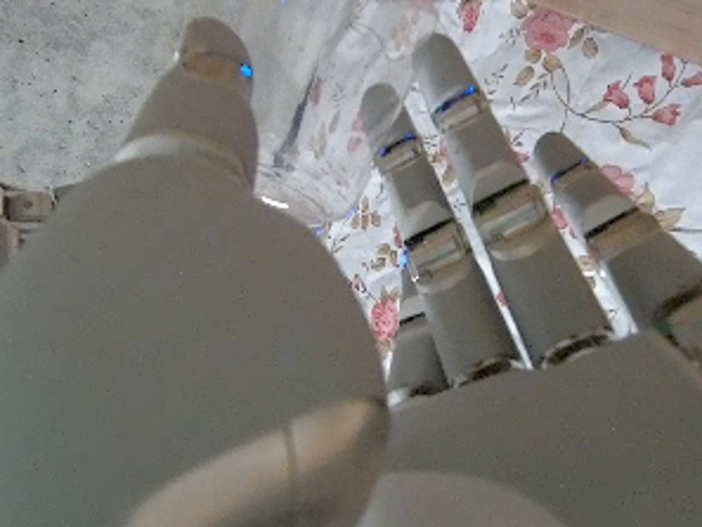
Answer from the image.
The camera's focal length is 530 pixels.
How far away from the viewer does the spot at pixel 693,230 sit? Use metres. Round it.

It's 0.46 metres away.

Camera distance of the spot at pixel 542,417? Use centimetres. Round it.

6 centimetres.

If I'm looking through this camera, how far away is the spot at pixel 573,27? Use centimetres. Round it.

Around 55 centimetres.

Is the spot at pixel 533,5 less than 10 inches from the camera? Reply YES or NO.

NO

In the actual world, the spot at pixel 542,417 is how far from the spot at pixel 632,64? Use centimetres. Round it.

54 centimetres

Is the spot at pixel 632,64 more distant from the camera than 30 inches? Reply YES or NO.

NO

